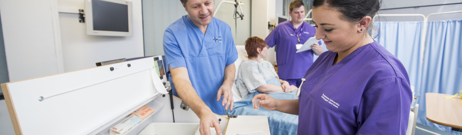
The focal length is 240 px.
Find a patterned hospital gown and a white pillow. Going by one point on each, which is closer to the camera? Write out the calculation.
Patterned hospital gown: pixel (253, 76), depth ≈ 216.4 cm
White pillow: pixel (237, 65), depth ≈ 243.5 cm
Depths: 216.4 < 243.5
Answer: patterned hospital gown
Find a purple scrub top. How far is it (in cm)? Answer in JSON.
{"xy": [289, 49], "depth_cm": 254.0}
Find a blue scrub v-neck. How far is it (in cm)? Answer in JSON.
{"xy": [201, 56], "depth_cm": 150.6}
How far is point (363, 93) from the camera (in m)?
0.924
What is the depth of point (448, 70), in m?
2.689
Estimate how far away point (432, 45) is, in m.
2.742
